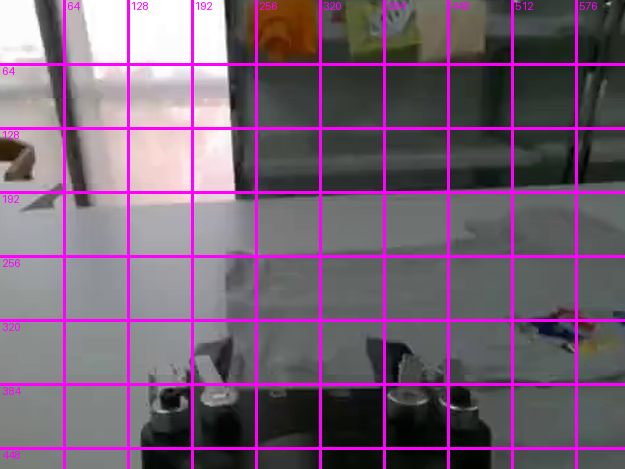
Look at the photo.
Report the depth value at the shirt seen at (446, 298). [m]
0.45
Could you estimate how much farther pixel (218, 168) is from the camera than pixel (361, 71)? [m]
0.26
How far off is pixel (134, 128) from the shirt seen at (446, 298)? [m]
1.64
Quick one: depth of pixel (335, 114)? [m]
1.62
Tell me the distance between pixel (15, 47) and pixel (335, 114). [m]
1.27
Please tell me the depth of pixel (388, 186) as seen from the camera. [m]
1.71
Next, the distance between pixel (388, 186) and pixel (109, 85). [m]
1.17
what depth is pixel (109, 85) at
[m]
1.68
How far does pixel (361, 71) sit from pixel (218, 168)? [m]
0.69
